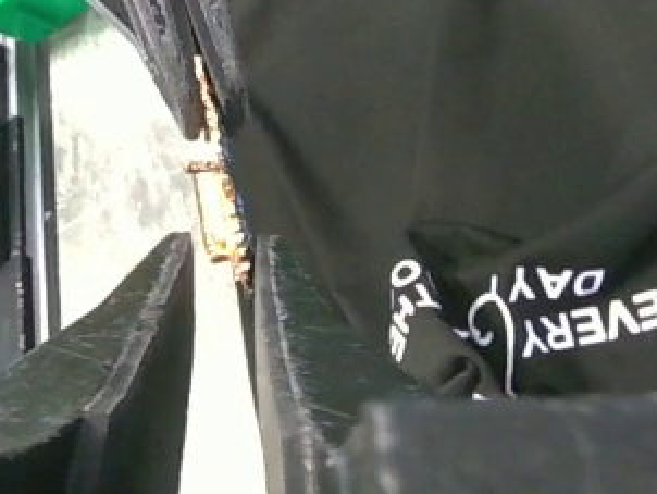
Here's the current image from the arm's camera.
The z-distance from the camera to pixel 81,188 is 54.4 cm.
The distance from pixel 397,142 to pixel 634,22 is 11.0 cm.
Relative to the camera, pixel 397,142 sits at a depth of 38.5 cm.
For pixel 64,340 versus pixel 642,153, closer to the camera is pixel 64,340.
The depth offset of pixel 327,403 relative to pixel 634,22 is -24.8 cm.
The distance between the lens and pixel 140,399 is 8.7 cm.
